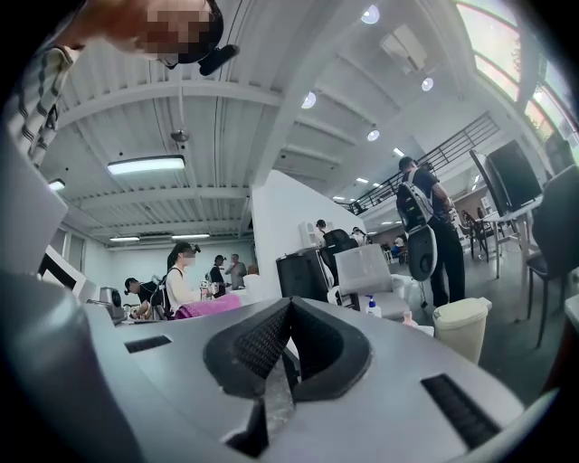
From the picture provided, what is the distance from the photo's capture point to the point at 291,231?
3265 millimetres

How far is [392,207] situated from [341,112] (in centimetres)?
431.2

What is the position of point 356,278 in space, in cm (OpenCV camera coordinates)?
(60.9, 43.2, 114.4)

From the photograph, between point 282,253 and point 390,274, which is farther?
point 282,253

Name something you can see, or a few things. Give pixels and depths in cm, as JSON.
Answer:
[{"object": "soap dispenser", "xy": [372, 308], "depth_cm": 49.1}]

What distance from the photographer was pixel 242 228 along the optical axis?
4036 millimetres

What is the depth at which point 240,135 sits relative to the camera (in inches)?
61.15

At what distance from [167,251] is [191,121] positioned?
13.341ft

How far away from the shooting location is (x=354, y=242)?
4.291 ft

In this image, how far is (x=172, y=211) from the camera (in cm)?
277.6

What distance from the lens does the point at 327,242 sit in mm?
1503

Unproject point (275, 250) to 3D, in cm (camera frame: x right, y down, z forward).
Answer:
(-22.7, 31.4, 210.5)

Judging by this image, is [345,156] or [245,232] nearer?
[245,232]

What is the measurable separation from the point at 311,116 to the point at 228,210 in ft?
15.351

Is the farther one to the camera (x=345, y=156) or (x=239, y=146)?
(x=345, y=156)

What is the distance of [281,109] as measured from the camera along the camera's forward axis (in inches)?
44.91

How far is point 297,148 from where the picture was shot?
17.623ft

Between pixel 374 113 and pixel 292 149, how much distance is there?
3776 millimetres
